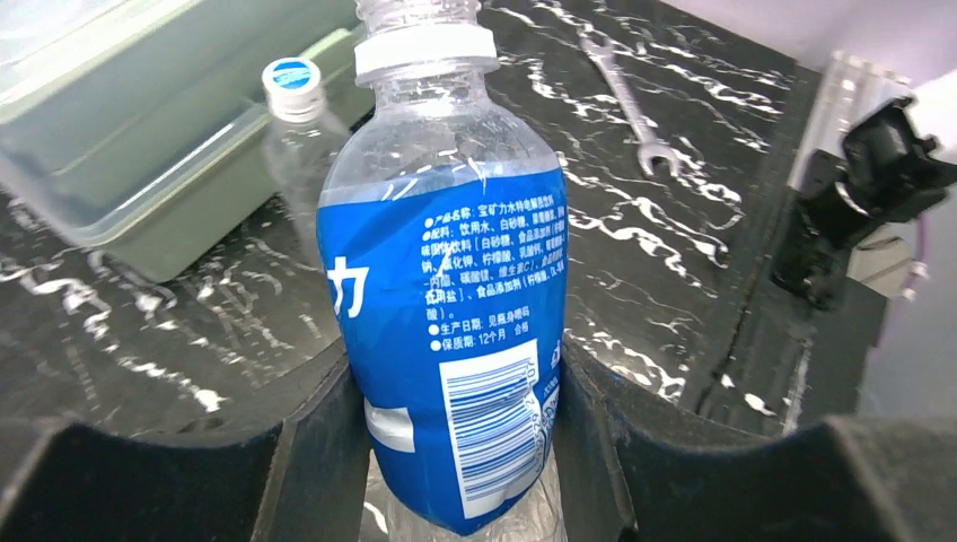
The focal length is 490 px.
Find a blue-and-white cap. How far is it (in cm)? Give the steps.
Location: (290, 76)
Opposite edges: (287, 57), (301, 121)
Size in the image = √((301 - 287)² + (121 - 57)²) = 66 px
True size ≈ 3.7 cm
Distance = focal length · true size / size in the image = 490 · 3.7 / 66 = 27.5 cm
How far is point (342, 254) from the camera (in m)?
0.097
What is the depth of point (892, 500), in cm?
3.2
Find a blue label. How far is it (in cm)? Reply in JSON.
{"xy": [447, 259], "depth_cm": 9.0}
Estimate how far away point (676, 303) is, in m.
0.475
